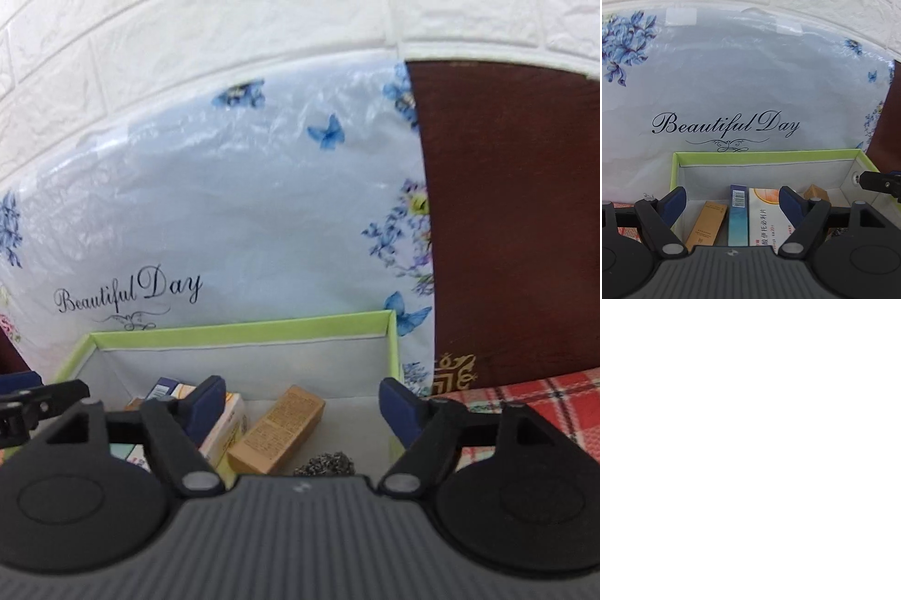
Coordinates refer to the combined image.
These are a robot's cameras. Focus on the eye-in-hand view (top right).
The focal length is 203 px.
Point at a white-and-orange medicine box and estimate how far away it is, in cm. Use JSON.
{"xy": [763, 217], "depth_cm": 22.6}
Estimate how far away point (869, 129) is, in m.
0.27
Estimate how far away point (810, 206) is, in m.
0.10
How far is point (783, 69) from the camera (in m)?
0.20
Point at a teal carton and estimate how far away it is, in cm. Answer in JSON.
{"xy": [738, 217], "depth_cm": 22.8}
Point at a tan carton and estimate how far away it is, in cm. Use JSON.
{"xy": [706, 224], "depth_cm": 22.8}
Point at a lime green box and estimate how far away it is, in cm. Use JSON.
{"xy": [762, 155], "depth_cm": 25.4}
